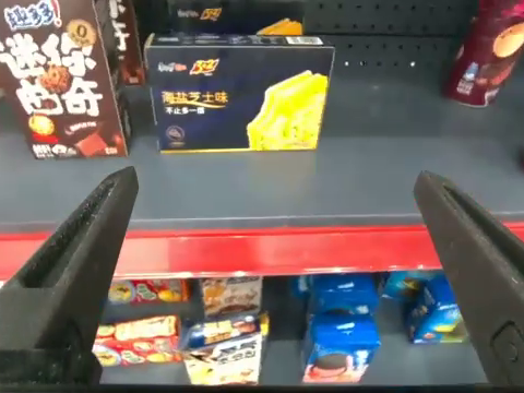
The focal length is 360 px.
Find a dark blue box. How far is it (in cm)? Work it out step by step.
Pixel: (239, 93)
Opposite edges: (151, 93), (328, 93)
Size in pixels = 328 − 151 = 177 px
Physical size ≈ 15.7 cm
Depth = focal length × physical size ÷ size in pixels = 360 × 15.7 ÷ 177 = 31.9 cm
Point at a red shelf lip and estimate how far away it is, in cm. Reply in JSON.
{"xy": [248, 246], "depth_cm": 28.8}
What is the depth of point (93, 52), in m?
0.275
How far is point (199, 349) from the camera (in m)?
0.465
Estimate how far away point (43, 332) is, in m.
0.067
